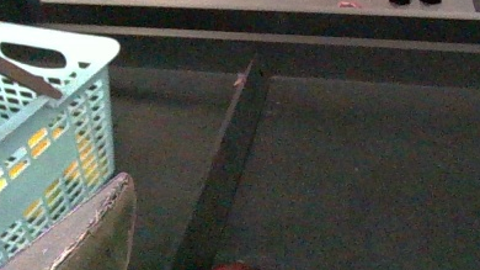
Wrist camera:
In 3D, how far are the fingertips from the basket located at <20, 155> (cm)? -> 44.7 centimetres.
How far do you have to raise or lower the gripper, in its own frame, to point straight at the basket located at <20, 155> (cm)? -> 21.7 centimetres down.
